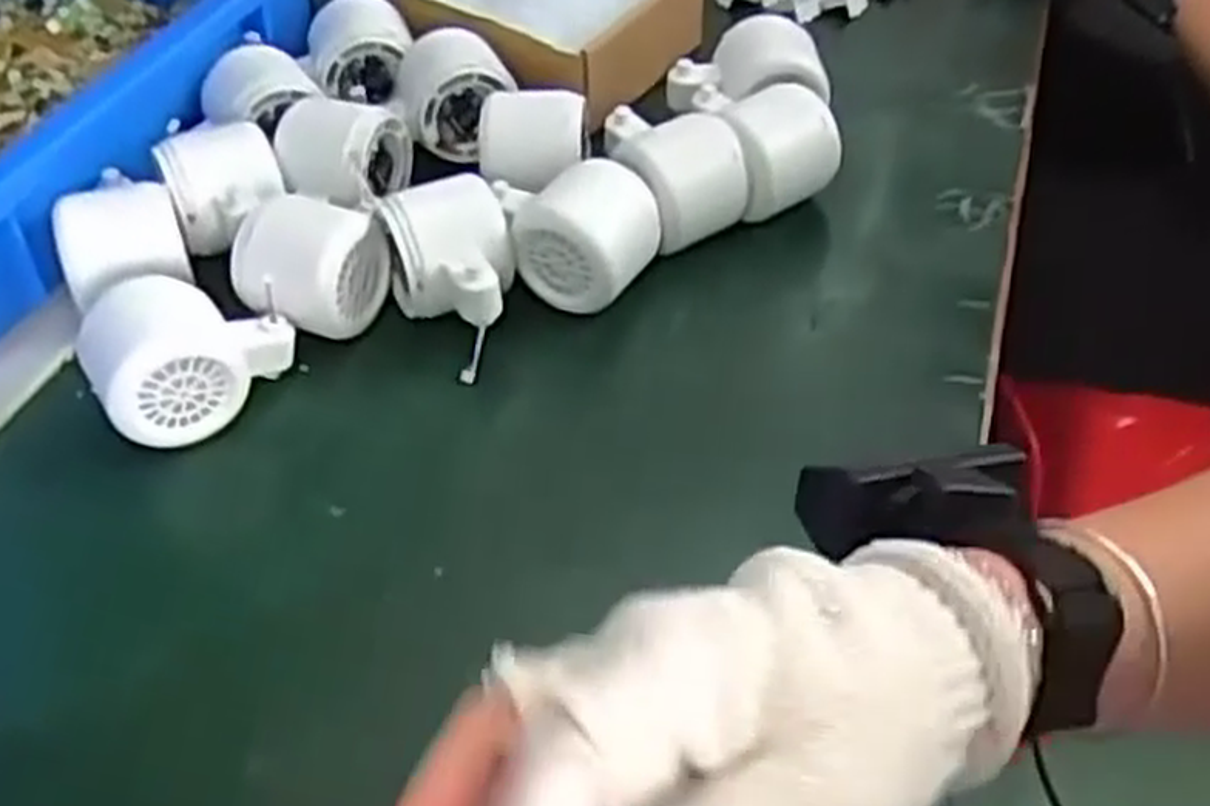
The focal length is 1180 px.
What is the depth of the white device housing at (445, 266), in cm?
54.0
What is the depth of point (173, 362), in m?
0.476
